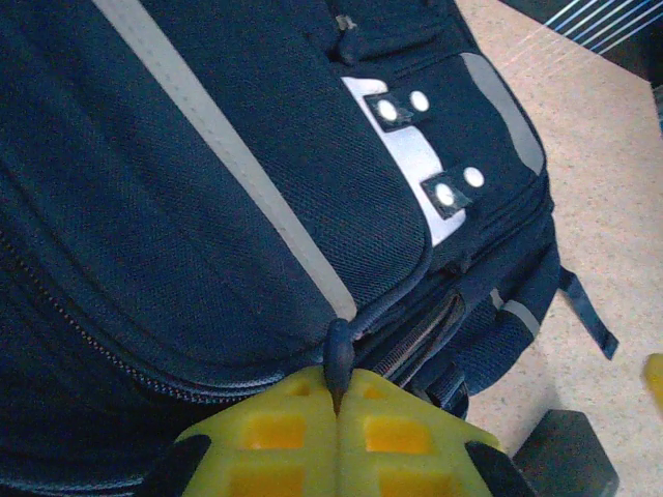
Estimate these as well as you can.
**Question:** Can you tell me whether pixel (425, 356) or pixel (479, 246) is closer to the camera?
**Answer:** Pixel (425, 356).

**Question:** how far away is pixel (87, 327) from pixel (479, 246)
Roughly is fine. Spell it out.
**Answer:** Twenty centimetres.

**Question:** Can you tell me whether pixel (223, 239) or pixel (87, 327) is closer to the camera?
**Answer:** Pixel (87, 327).

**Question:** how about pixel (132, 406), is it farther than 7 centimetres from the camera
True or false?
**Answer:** True.

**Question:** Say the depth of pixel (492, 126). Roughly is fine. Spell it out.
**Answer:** Twenty-eight centimetres.

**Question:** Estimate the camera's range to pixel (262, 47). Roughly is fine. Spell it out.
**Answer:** Seventeen centimetres.

